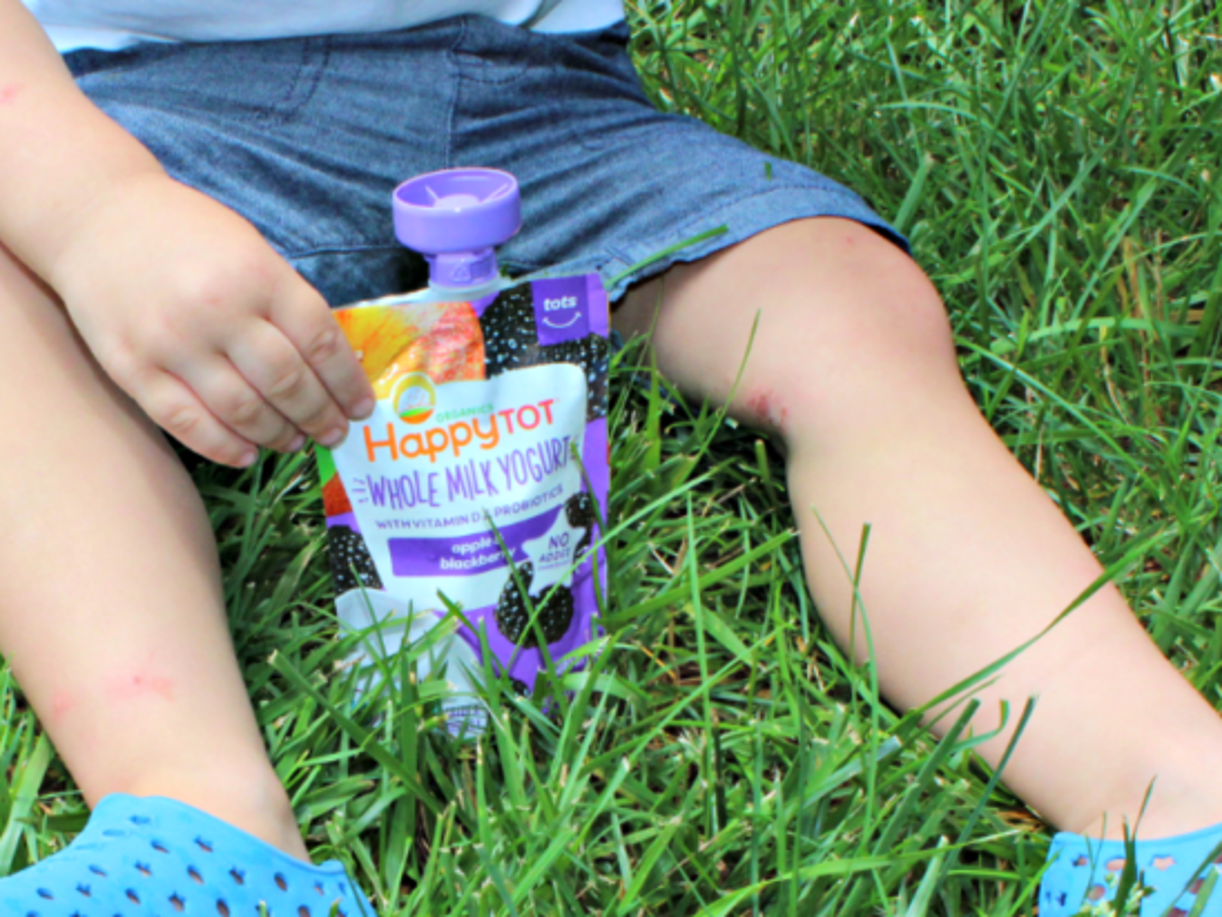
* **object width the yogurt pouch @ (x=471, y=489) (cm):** 8
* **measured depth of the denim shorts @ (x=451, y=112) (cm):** 75
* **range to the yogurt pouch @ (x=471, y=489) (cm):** 67
